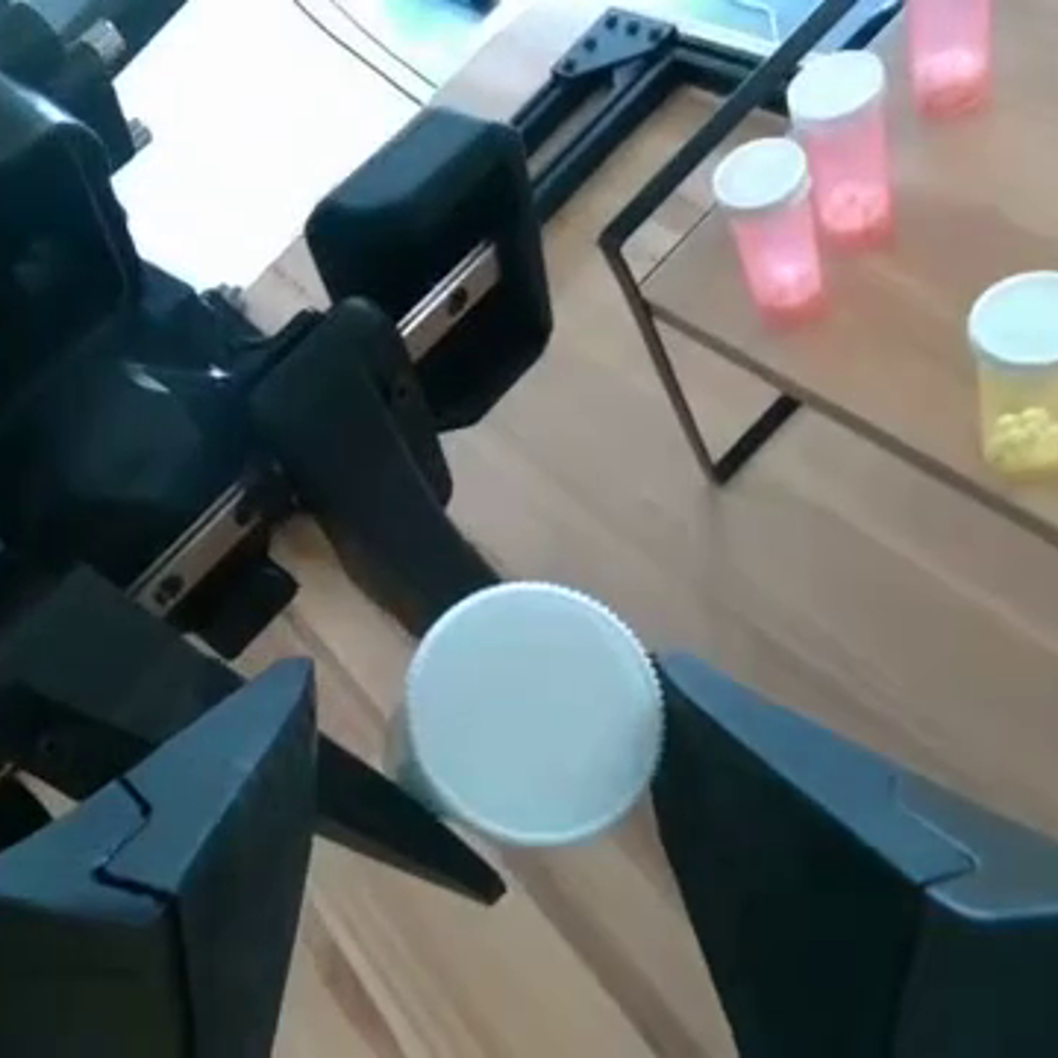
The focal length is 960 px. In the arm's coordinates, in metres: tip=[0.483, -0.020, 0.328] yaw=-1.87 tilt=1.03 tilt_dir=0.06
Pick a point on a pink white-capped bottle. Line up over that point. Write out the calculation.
Pink white-capped bottle: at (936, 69)
Where the gripper would land: (497, 694)
Gap right in the image ≈ 0.104 m
Gap up in the image ≈ 0.264 m
Image right, in the arm's axes = (cos(yaw), sin(yaw)) = (cos(-1.87), sin(-1.87)) = (-0.295, -0.956)
Image up, in the arm's axes = (-sin(yaw), cos(yaw)) = (0.956, -0.295)
Move = gap right × image right + gap up × image up = 0.104 × (-0.295, -0.956) + 0.264 × (0.956, -0.295) = (0.222, -0.177) m
New position = tip + move = (0.483, -0.020) + (0.222, -0.177) = (0.705, -0.197) m
Length of the move = √(0.222² + (-0.177)²) = 0.284 m
Lined up to begin with (within 0.02 m)? 0.284 ≥ 0.02, so no
